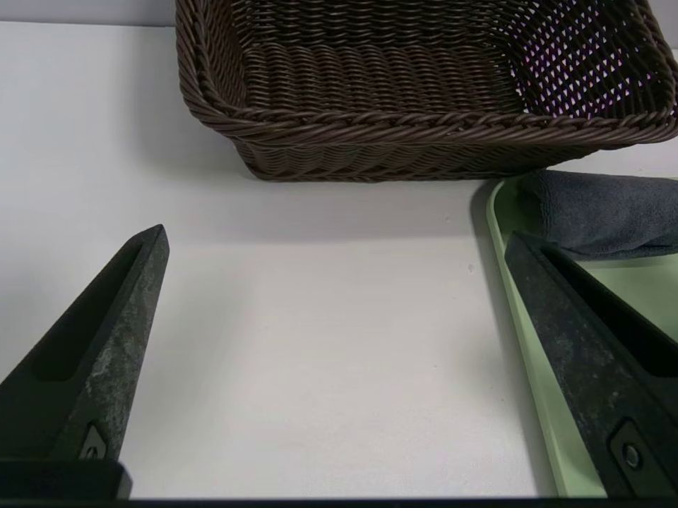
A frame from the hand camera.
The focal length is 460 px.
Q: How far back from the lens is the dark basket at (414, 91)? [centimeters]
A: ~38.1 cm.
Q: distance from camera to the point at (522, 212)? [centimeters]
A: ~35.0 cm.
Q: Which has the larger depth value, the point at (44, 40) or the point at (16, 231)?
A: The point at (44, 40).
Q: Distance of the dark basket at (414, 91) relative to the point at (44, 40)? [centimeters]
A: ~31.1 cm.
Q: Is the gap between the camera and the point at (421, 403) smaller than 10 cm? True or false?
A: False.
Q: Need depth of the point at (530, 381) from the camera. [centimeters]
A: ~29.2 cm.
